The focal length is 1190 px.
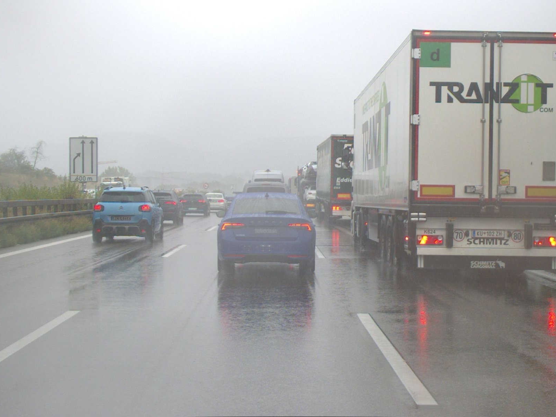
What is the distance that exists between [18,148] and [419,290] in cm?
3663

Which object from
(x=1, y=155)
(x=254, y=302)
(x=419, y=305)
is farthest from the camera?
(x=1, y=155)

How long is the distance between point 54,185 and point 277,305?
29.7m

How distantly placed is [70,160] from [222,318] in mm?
34041

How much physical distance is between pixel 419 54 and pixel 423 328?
14.1ft

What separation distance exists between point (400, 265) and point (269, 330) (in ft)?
8.99

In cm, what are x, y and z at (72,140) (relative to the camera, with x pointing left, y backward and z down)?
(917, -5310, -299)

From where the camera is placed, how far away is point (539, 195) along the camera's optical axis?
743 inches

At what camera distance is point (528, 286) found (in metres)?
51.0

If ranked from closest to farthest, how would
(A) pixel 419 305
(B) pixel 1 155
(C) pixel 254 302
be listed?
1. (A) pixel 419 305
2. (C) pixel 254 302
3. (B) pixel 1 155

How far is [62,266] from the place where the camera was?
53.0 meters

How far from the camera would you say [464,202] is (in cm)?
1885

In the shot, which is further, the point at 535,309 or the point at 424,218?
the point at 535,309

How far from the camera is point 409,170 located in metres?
19.0

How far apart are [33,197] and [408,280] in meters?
27.3

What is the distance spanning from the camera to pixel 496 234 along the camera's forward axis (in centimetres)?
1894

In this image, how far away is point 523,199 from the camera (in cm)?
1889

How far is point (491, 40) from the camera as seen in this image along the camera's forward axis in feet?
61.8

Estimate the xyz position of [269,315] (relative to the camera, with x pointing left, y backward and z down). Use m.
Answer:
(0.15, -20.29, 1.80)

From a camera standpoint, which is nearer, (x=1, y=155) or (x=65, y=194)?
(x=65, y=194)

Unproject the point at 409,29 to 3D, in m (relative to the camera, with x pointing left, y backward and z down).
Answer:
(-2.08, -18.79, -2.82)

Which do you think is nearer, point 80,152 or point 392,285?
point 392,285

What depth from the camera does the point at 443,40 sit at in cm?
1884
